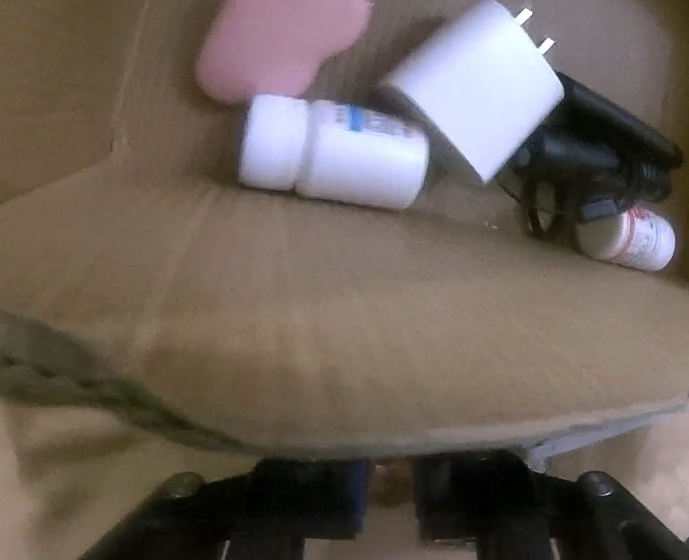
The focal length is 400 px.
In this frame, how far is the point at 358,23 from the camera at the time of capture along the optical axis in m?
0.09

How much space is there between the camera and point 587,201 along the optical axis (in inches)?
4.99

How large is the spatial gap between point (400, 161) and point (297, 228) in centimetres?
3.6

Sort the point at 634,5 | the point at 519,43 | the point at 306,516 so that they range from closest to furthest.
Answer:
the point at 306,516, the point at 519,43, the point at 634,5

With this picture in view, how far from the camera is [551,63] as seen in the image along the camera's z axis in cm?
11.7

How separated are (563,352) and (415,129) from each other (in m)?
0.07

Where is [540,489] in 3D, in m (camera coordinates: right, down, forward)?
(0.037, 0.042, 0.065)

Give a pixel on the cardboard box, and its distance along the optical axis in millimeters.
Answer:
(328,339), 42 millimeters

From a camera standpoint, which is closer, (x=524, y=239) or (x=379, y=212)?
(x=379, y=212)

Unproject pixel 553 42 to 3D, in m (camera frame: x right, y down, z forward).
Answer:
(0.074, -0.087, 0.114)

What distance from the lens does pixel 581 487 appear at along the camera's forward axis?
0.06 m

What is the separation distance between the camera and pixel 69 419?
9.5 centimetres

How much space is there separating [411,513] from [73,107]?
0.560 feet

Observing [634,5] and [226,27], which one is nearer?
[226,27]

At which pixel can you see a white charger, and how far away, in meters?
(475, 106), 0.095 meters

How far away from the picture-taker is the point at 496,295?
67mm

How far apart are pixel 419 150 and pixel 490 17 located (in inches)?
1.74

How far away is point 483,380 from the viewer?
0.134ft

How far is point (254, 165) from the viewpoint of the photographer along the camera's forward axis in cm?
9.2
